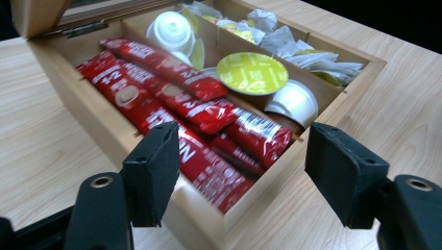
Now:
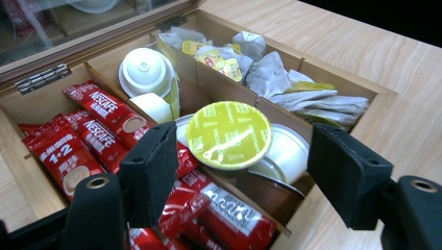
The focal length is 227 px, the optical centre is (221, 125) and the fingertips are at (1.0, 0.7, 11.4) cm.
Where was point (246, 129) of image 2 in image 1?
[266, 70]
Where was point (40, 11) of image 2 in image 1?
out of view
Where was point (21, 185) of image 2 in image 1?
[80, 98]
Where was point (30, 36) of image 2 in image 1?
out of view
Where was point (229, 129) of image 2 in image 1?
[253, 69]
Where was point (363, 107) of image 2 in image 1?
[358, 71]
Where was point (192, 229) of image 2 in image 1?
[220, 143]
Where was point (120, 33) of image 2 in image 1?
[152, 1]
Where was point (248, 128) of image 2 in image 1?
[268, 70]
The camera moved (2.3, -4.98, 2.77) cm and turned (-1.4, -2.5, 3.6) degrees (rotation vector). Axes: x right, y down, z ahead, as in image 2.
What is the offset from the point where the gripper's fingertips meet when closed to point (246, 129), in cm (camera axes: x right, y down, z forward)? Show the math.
Same point in image 1: (266, 70)
Lens distortion: small
With the camera's turn undone = (266, 70) rotated by (1.4, 2.5, -3.6) degrees = (273, 60)
Disparity in y = 60 − 129 = -69 px
Pixels from centre = 60 − 125 = -65 px
Depth = (focal length × move down − pixels from centre × move ahead) / disparity = (227 × (-4.98) − (-65) × 2.77) / (-69) = (-1130.46 − (-180.05)) / (-69) = -950.41 / (-69) = 13.8 cm
Right of the camera = (x − centre x) × depth / focal length = (246 − 221) × 13.8 / 227 = 1.5 cm
Down from the camera = (y − centre y) × depth / focal length = (129 − 125) × 13.8 / 227 = 0.2 cm
Offset = (right, down, depth) − fingertips = (1.5, 0.2, 13.8) − (1.0, 0.7, 11.4) = (0.5, -0.5, 2.4) cm
Would closing now pinch that exact spot? no
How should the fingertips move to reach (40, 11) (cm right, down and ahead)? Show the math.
Same point in image 1: out of view, so can't triangulate
Estimated depth ≈ 17.7 cm
Right of the camera ≈ -14.3 cm
Down from the camera ≈ -8.9 cm
Offset = (right, down, depth) − fingertips = (-14.3, -8.9, 17.7) − (1.0, 0.7, 11.4) = (-15.3, -9.6, 6.3) cm
Would closing now pinch that exact spot? no
